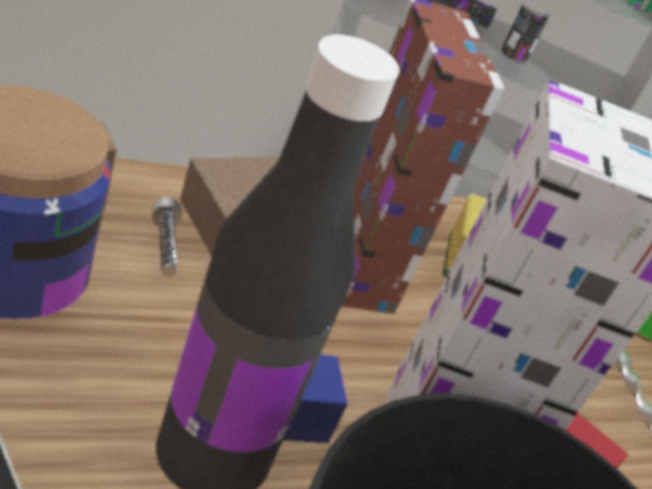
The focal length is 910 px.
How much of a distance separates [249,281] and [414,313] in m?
0.260

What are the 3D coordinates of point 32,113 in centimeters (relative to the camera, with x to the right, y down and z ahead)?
(-15.0, -6.7, 47.5)

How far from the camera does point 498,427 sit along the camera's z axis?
423 mm

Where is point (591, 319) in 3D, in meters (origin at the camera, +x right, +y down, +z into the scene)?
(0.116, 0.033, 0.394)

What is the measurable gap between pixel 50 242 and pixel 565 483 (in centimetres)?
27.8

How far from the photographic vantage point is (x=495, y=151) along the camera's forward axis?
7.209ft

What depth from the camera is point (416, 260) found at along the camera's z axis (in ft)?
1.859

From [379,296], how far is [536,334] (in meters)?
0.189

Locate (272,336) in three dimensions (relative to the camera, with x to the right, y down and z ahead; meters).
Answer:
(-0.022, 0.038, 0.374)

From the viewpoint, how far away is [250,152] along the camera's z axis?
1867 millimetres

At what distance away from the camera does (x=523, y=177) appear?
38.9 cm

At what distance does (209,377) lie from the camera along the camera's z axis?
1.304 ft

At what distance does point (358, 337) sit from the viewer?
568 mm

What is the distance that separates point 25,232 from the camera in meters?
0.452

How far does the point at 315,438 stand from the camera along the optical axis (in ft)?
1.600
